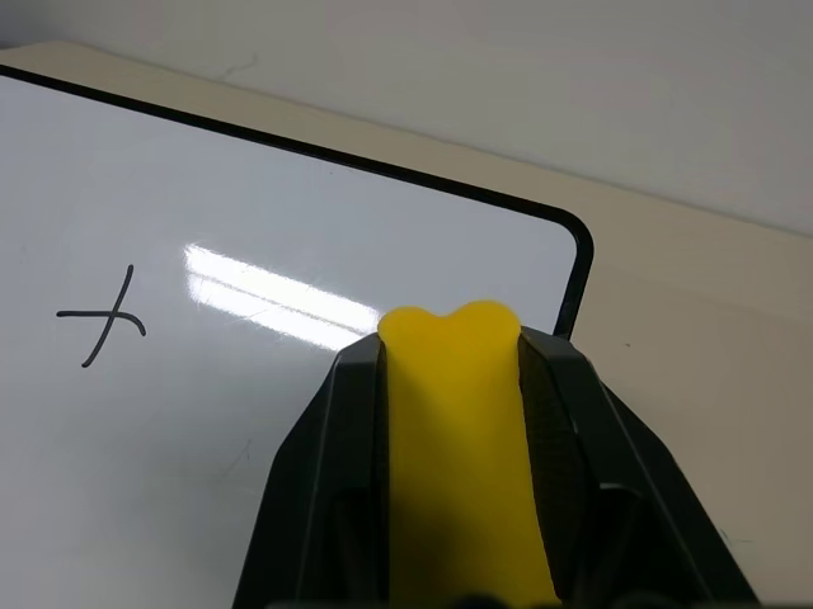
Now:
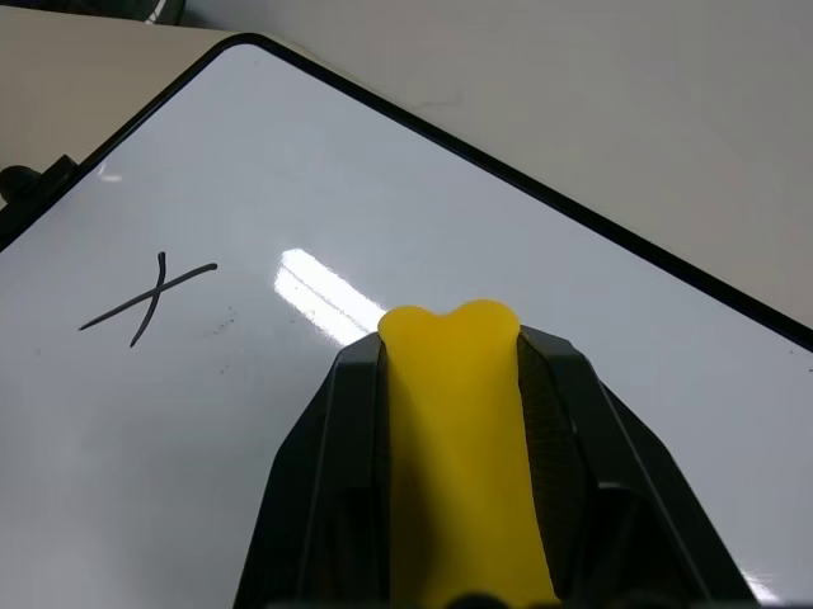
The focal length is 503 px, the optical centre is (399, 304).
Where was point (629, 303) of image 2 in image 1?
[232, 165]
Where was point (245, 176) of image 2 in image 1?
out of view
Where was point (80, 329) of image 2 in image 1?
out of view
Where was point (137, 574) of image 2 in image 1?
out of view
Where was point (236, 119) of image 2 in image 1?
out of view
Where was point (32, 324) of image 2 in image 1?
out of view
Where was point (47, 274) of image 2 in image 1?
out of view
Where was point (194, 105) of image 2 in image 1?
out of view
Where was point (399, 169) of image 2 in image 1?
[69, 122]
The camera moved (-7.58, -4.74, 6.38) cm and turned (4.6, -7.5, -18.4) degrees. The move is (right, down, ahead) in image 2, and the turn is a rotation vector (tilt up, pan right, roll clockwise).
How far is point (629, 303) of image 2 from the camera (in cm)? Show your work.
Match in image 1: (232, 165)
Lens distortion: small
With the camera's turn undone = (232, 165) rotated by (-4.6, 7.5, 18.4) degrees = (347, 177)
Parallax in x = 347 − 629 = -282 px
Pixels from centre = 347 − 399 = -52 px
Depth = (focal length × move right − pixels from centre × move ahead) / parallax = (503 × (-7.58) − (-52) × 6.38) / (-282) = (-3812.74 − (-331.76)) / (-282) = -3480.98 / (-282) = 12.3 cm
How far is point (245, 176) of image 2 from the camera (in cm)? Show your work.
Match in image 1: out of view, so can't triangulate
Depth ≈ 15.5 cm
